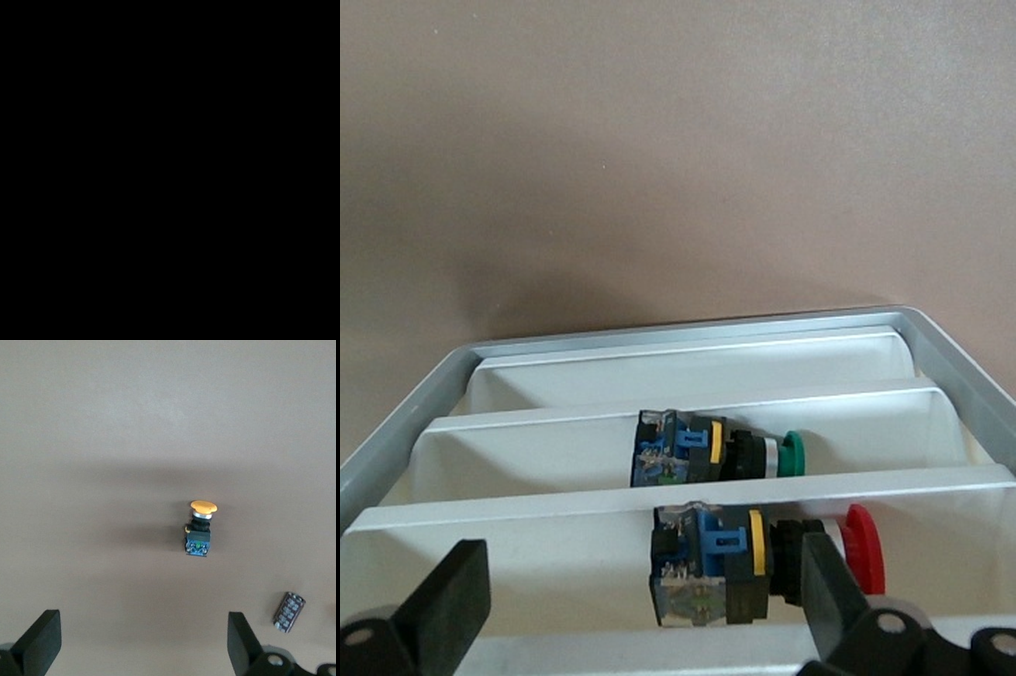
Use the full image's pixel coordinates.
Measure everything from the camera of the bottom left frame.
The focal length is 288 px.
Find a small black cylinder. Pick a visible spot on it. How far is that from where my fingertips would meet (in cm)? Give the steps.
Where the fingertips would meet: at (146, 619), depth ≈ 16.4 cm
Small black cylinder: at (288, 612), depth ≈ 47.0 cm
Forward = object depth - fingertip depth = 47.0 - 16.4 = 30.6 cm
Right of the fingertips ≈ 21.2 cm
Down from the fingertips ≈ 10.0 cm
Distance = √(forward² + right² + down²) = √(30.6² + 21.2² + 10.0²) = 38.5 cm
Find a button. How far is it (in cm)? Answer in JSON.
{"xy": [201, 531], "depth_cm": 43.1}
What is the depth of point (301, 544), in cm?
46.2
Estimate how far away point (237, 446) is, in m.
0.421
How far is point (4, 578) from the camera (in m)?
0.473
